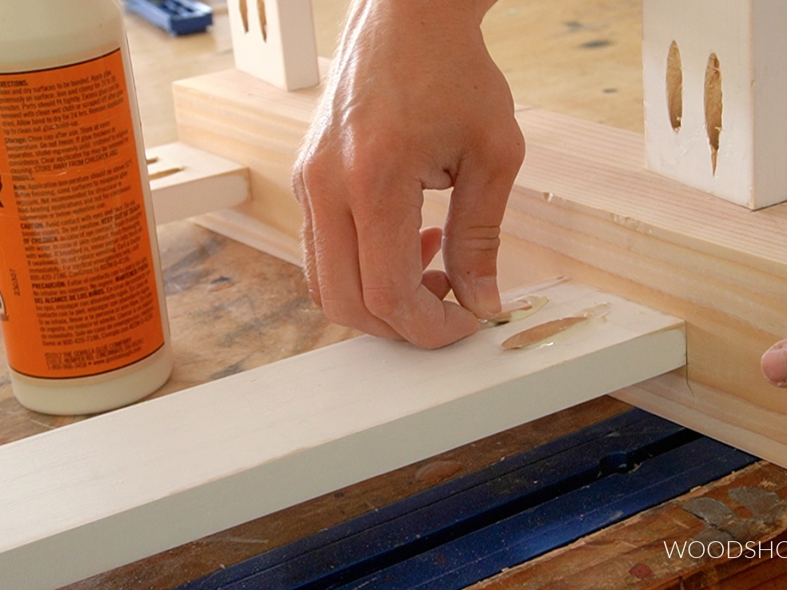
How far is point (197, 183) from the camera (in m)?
1.137
